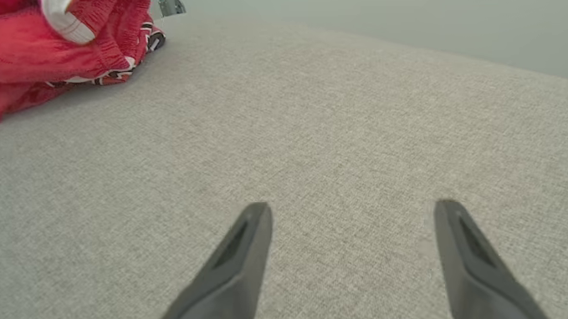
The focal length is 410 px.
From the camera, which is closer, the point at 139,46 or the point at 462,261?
the point at 462,261

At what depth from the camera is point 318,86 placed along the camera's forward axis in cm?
32.0

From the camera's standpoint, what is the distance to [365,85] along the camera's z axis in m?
0.31

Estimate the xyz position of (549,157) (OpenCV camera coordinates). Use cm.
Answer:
(14.6, -0.2, 21.0)

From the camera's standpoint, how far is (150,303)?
18.5 cm

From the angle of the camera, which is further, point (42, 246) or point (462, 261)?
point (42, 246)

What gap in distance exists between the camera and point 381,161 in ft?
0.76

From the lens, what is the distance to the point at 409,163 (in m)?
0.22

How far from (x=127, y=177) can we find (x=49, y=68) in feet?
0.46

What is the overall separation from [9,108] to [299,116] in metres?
0.25

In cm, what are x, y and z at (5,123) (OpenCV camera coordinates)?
(-22.5, -2.9, 36.5)

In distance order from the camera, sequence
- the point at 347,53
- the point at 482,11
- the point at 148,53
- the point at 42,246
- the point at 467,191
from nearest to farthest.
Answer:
the point at 467,191
the point at 42,246
the point at 347,53
the point at 148,53
the point at 482,11

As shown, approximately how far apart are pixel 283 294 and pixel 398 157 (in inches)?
4.14

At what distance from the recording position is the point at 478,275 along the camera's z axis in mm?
77

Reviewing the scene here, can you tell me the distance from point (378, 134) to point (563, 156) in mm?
105

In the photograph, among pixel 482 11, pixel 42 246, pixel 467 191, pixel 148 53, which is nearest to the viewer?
pixel 467 191

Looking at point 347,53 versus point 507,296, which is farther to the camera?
point 347,53

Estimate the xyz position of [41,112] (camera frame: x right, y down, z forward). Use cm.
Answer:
(-19.8, -3.8, 36.6)

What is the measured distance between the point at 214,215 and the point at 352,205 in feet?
0.24

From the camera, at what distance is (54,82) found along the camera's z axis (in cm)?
37.6

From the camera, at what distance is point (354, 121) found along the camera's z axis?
0.27 meters

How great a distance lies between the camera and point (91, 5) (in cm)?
34.7

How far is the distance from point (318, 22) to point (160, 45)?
468 mm
